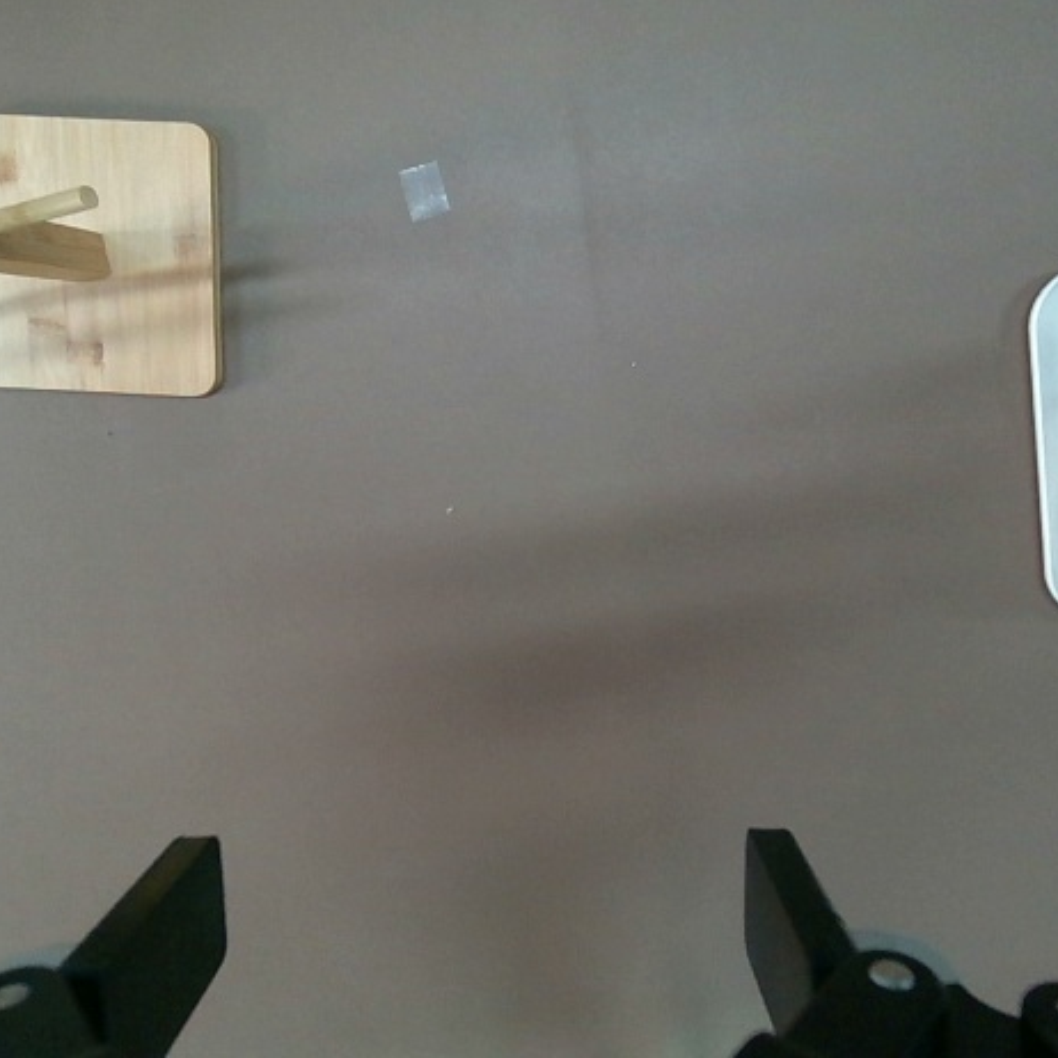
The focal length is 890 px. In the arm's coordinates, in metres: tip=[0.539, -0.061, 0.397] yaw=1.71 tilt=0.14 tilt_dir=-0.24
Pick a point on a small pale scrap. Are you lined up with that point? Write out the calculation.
Small pale scrap: pixel (424, 186)
Spot straight below the gripper: (561, 481)
Gap right in the picture ≈ -0.079 m
Gap up in the picture ≈ 0.179 m
Picture right, in the arm's axes = (cos(yaw), sin(yaw)) = (cos(1.71), sin(1.71)) = (-0.139, 0.990)
Picture up, in the arm's axes = (-sin(yaw), cos(yaw)) = (-0.990, -0.139)
Move = gap right * picture right + gap up * picture up = -0.079 * (-0.139, 0.990) + 0.179 * (-0.990, -0.139) = (-0.166, -0.103) m
New position = tip + move = (0.539, -0.061) + (-0.166, -0.103) = (0.373, -0.164) m
Length of the move = sqrt((-0.166)^2 + (-0.103)^2) = 0.195 m
Lined up (within 0.02 m)? 0.195 >= 0.02, so no
